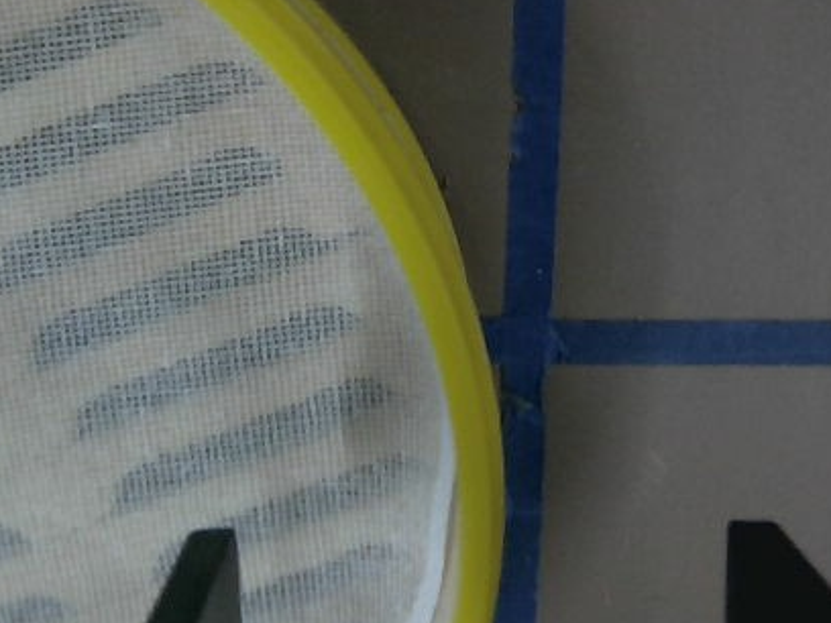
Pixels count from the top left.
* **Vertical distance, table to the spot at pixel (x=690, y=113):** 0 cm
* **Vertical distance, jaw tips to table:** 4 cm
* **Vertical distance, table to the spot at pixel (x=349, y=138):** 6 cm
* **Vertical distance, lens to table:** 19 cm
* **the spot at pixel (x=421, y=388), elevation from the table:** 3 cm
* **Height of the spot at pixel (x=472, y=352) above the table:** 6 cm
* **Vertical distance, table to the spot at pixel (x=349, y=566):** 3 cm
